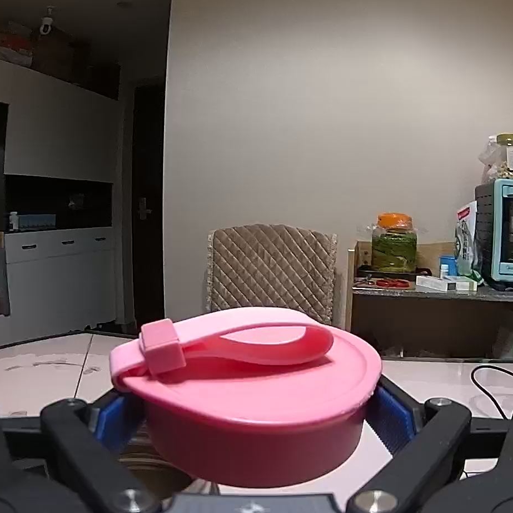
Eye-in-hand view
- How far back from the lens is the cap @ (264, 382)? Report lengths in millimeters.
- Estimated at 121 millimeters.
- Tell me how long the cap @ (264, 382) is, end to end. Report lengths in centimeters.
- That's around 8.2 centimeters.
